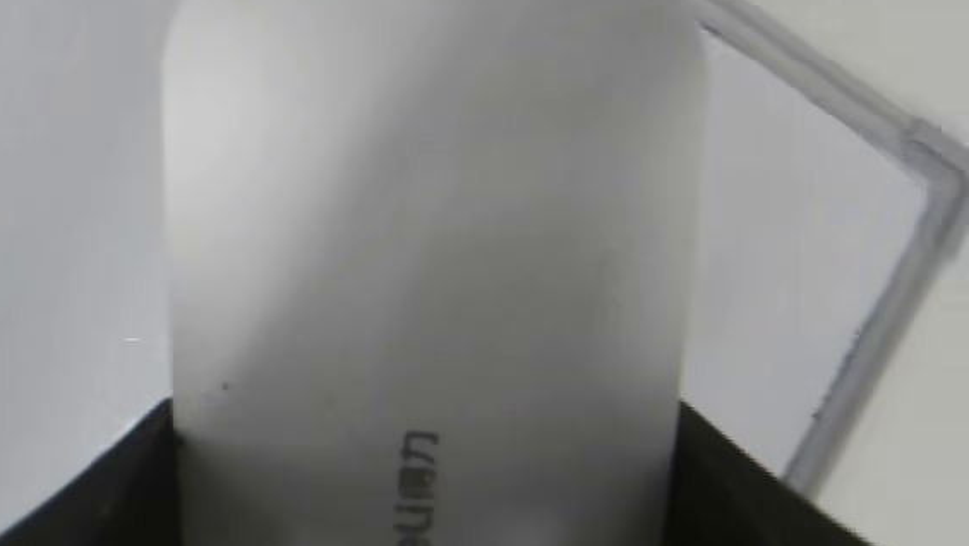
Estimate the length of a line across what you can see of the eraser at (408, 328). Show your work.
Physical size ≈ 6.1 cm
Edge pixels: (172, 328), (683, 328)
Size in pixels = 683 - 172 = 511 px
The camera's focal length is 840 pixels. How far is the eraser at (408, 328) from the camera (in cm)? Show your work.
Depth = focal length × physical size / size in pixels = 840 × 6.1 / 511 = 10.0 cm
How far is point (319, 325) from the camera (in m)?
0.099
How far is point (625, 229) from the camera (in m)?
0.097
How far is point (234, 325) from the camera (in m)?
0.100
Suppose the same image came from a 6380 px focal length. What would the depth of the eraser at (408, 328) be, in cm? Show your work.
Depth = focal length × physical size / size in pixels = 6380 × 6.1 / 511 = 76.2 cm
